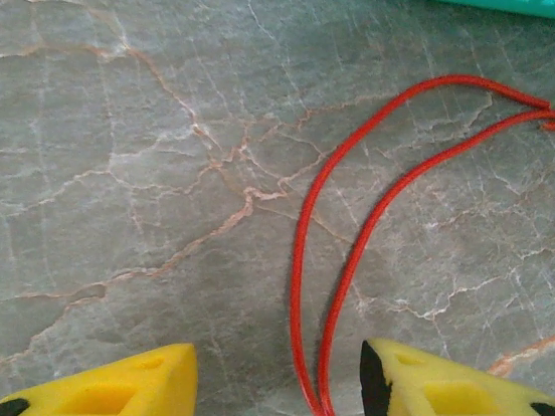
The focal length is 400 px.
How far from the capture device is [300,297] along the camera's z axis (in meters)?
0.13

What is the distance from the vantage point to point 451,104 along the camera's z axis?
15.5 centimetres

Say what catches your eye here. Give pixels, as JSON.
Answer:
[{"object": "looped thin red wire", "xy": [296, 273]}]

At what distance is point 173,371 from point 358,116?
108 mm

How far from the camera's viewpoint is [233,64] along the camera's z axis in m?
0.14

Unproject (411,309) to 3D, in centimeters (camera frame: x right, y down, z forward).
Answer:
(4.7, 3.6, 13.8)

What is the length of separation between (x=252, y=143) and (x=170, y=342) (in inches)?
2.77

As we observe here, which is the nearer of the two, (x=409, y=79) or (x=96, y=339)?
(x=96, y=339)

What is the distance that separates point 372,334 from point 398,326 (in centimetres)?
1.0

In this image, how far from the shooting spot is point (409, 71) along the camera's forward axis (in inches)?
6.03

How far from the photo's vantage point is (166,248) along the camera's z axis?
126 millimetres

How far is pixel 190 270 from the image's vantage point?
126 millimetres

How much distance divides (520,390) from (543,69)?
15.1cm

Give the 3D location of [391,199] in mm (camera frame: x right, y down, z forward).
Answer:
(41, -3, 142)

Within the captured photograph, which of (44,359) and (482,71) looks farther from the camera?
(482,71)

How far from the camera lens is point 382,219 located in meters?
0.14

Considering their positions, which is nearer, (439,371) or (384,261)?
(439,371)

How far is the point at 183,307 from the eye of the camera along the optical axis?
0.406 ft
